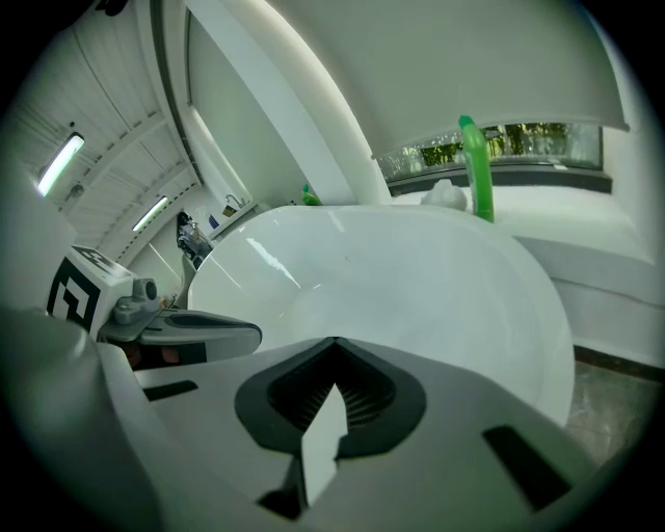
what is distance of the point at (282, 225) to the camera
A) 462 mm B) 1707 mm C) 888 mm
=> C
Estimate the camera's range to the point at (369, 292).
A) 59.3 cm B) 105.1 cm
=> A
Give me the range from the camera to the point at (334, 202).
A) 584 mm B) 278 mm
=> A
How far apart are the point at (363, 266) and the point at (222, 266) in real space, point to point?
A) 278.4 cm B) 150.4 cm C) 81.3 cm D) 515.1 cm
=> C
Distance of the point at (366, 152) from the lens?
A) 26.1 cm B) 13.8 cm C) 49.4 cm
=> C
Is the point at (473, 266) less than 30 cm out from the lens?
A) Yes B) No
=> A
